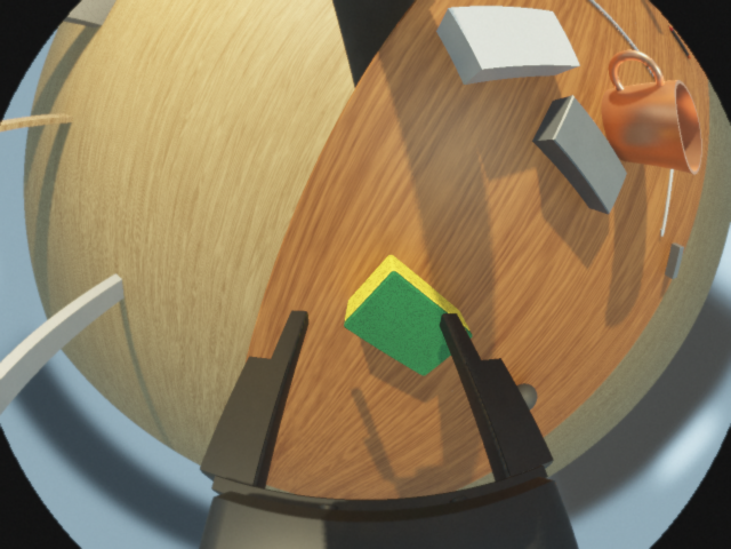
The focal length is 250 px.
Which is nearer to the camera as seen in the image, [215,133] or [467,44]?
[467,44]

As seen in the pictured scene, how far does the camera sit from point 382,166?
169 millimetres

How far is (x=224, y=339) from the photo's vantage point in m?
1.104

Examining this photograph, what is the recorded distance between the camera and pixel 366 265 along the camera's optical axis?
0.660 feet

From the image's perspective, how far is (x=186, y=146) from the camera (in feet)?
2.391

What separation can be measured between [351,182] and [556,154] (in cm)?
17.0

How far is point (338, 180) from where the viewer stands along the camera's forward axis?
0.572ft

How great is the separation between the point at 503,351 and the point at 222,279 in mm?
1077

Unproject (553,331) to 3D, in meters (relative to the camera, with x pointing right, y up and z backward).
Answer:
(0.222, -0.067, -0.226)

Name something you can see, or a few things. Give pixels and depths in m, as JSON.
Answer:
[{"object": "ball", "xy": [528, 394], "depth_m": 0.231}, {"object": "block", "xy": [580, 153], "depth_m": 0.123}, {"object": "sponge", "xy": [401, 317], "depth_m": 0.174}]

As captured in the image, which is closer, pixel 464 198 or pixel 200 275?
pixel 464 198

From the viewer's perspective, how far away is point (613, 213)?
0.542 ft

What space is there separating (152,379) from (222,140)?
1975 millimetres

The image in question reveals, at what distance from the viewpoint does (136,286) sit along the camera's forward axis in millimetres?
1011

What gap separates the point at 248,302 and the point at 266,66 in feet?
3.198

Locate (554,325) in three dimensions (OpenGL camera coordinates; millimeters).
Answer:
(220, -59, -222)

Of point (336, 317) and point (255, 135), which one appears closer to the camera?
point (336, 317)

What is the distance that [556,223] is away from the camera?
177 millimetres
